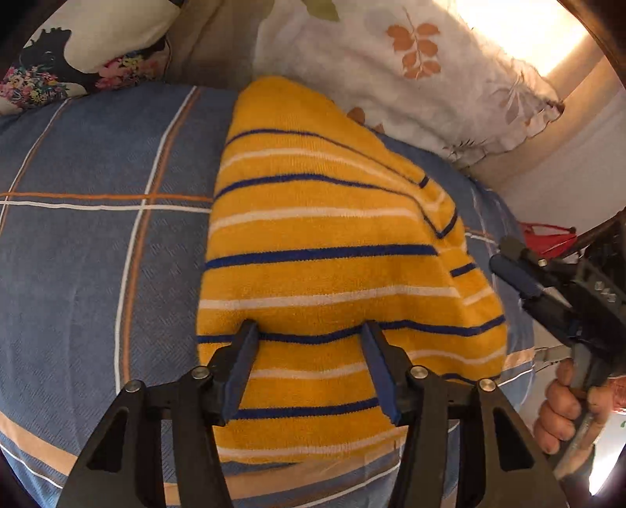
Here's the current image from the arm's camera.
The camera's distance to pixel [158, 211] comes out to 14.3 centimeters.
Compared with pixel [395, 329], pixel [501, 148] is farther from the lens by 17.7 centimeters.
In the depth comparison of pixel [292, 376] and pixel [346, 68], the closer one is pixel [292, 376].
Pixel [231, 290] lies at roughly 11.1 centimeters from the camera.
